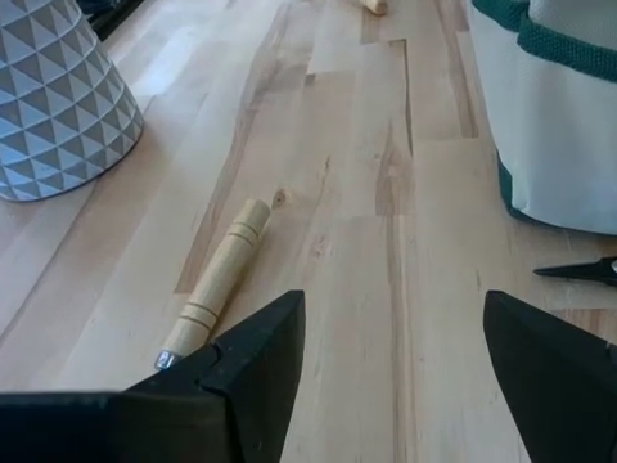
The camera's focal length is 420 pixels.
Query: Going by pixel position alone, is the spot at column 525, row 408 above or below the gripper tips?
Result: In the camera image, the spot at column 525, row 408 is below the gripper tips.
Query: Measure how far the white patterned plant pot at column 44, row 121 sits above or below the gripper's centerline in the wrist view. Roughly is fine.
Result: You need 33 millimetres up.
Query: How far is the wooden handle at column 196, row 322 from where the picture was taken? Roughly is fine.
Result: 192 millimetres.
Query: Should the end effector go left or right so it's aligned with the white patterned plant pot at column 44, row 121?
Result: Left, that's it.
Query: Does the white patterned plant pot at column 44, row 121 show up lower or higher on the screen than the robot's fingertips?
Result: The white patterned plant pot at column 44, row 121 is higher in the photo.
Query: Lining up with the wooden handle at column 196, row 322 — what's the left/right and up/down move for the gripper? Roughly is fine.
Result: Approximately 86 millimetres to the left and 48 millimetres down.
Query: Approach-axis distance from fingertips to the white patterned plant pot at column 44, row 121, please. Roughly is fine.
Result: 178 millimetres along the approach axis.
